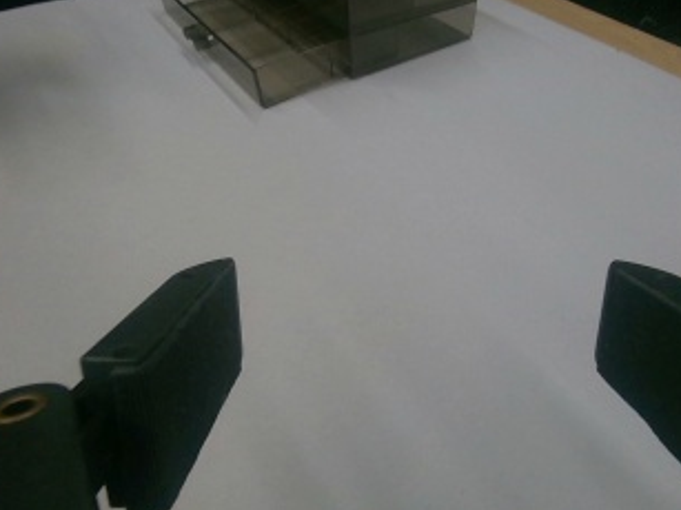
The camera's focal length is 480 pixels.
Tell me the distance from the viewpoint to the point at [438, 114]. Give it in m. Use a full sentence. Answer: Looking through the camera, the point at [438, 114] is about 0.357 m away.
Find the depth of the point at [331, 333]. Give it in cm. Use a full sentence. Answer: The point at [331, 333] is at a depth of 23.2 cm.
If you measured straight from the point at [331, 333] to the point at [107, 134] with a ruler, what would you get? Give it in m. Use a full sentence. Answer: The straight-line distance between the point at [331, 333] and the point at [107, 134] is 0.239 m.
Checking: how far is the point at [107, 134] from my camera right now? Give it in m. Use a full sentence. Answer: Measured from the camera, the point at [107, 134] is 0.354 m away.
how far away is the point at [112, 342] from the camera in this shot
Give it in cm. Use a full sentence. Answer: In camera coordinates, the point at [112, 342] has a depth of 7.0 cm.
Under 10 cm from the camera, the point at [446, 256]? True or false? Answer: False.
